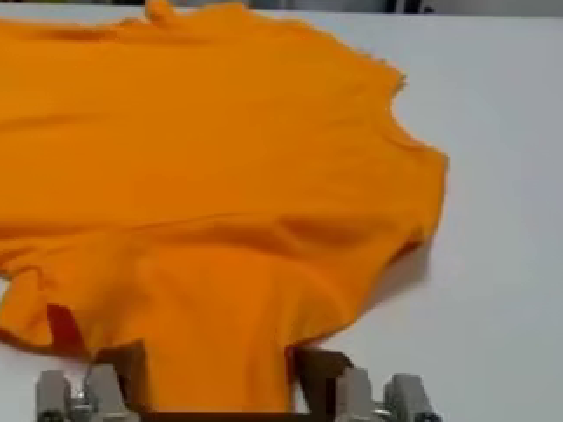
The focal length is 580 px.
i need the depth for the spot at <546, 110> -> 47.3 centimeters
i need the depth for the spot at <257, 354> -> 22.5 centimeters
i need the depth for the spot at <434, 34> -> 63.1 centimeters
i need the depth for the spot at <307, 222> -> 28.8 centimeters
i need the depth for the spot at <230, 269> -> 26.6 centimeters
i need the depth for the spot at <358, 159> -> 37.4 centimeters
